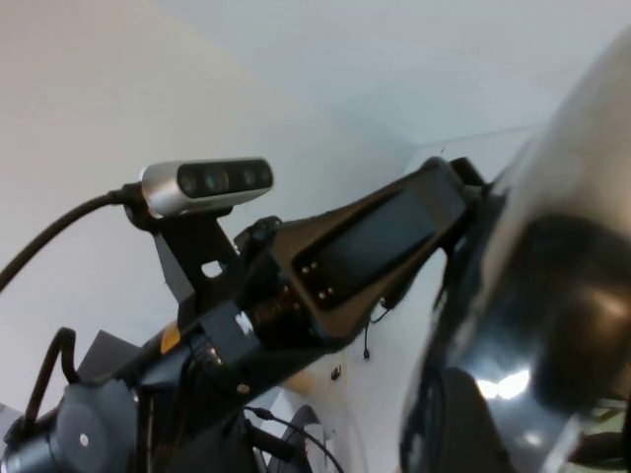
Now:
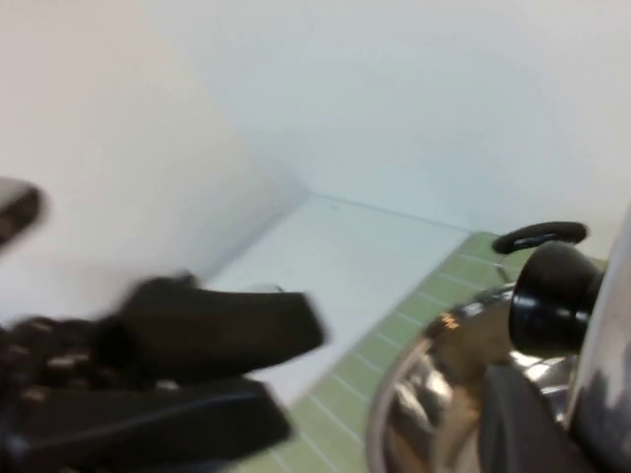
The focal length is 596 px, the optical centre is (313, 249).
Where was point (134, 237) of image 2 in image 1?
hidden
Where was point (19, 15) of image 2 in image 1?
[110, 91]
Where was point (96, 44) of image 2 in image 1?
[180, 90]
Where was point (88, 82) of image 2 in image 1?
[186, 125]
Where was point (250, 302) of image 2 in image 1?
moved
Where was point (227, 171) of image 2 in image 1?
[333, 158]
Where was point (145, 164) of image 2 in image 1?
hidden
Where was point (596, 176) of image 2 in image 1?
out of view
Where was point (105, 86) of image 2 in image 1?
[200, 123]
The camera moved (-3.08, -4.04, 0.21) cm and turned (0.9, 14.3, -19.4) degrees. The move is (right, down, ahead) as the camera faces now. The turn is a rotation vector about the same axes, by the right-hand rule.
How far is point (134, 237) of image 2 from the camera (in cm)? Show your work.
Same point in image 1: hidden, so can't triangulate
Estimated depth ≈ 124.5 cm
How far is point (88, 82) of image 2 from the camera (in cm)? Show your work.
Same point in image 1: (186, 125)
Lens distortion: small
Corrected for the turn = (186, 125) rotated by (-0.9, -14.3, 19.4) degrees = (75, 61)
Disparity in y = 61 - 82 = -21 px
Pixels from centre = 61 - 249 = -188 px
Depth = (focal length * move down - pixels from centre * move ahead) / disparity = (596 * (-4.04) - (-188) * 0.21) / (-21) = (-2407.84 - (-39.48)) / (-21) = -2368.36 / (-21) = 112.8 cm
